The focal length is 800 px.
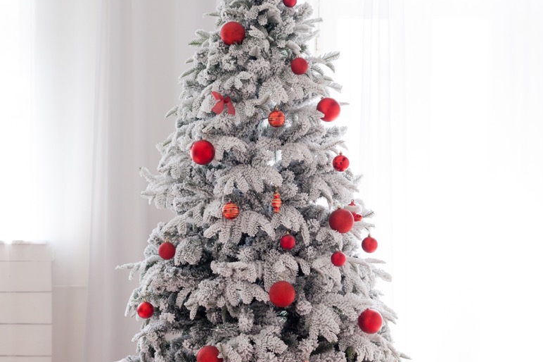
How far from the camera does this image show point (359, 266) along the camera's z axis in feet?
9.57

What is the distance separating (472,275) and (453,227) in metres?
0.24

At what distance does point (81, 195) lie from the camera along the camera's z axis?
3661mm

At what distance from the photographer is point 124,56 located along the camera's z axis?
3.56 metres

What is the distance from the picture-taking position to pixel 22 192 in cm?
359

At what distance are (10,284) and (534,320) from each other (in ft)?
7.79

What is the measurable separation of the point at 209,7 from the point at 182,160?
3.31ft

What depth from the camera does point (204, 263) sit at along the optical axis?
2.84m

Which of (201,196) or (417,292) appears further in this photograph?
(417,292)

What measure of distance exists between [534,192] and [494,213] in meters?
0.20

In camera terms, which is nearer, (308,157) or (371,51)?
(308,157)

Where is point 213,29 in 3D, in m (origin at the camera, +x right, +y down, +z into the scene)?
(-0.26, -0.66, 3.55)

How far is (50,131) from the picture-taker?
143 inches

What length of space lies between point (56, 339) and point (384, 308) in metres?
1.61

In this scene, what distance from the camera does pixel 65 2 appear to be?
3651mm

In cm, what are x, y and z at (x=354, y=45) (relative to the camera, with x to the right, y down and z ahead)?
(38, -61, 367)

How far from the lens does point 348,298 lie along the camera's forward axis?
9.08 feet

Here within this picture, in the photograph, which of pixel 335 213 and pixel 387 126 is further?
pixel 387 126

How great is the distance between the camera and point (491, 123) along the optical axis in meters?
3.71

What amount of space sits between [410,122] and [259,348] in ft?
4.97

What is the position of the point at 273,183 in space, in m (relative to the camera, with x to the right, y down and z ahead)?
(0.01, 0.01, 2.71)
